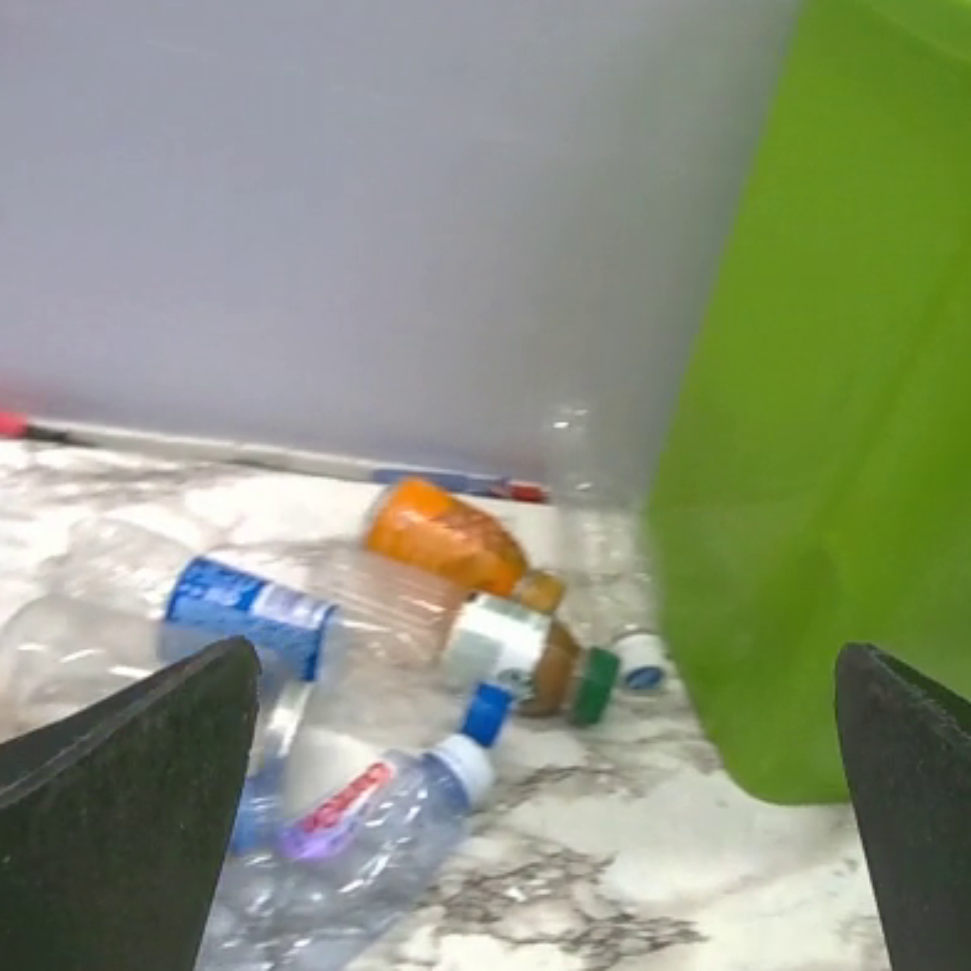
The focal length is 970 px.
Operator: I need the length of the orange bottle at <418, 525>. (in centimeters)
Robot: approx. 11.0cm
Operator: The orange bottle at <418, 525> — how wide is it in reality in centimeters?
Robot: approx. 4.2cm
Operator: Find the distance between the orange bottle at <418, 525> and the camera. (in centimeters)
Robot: approx. 54.1cm
